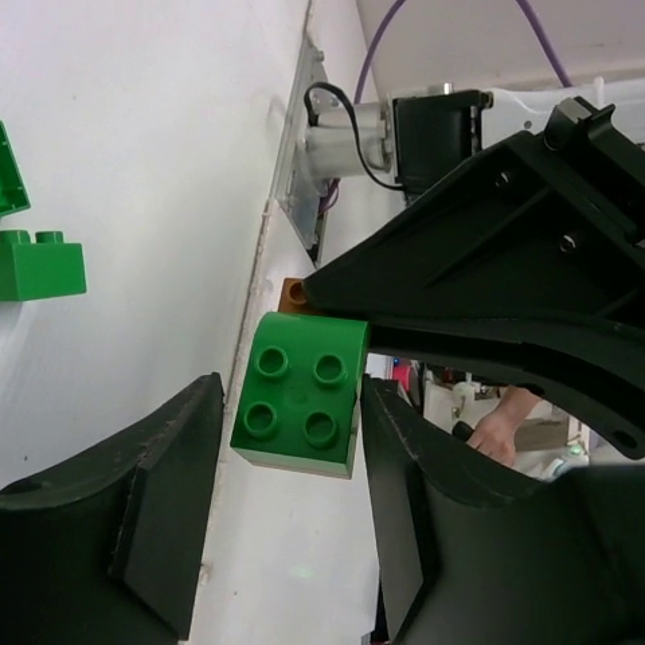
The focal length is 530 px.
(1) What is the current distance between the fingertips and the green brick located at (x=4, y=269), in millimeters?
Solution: 104 millimeters
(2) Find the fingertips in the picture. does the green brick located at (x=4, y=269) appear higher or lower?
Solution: higher
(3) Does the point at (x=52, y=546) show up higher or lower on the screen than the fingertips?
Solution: lower
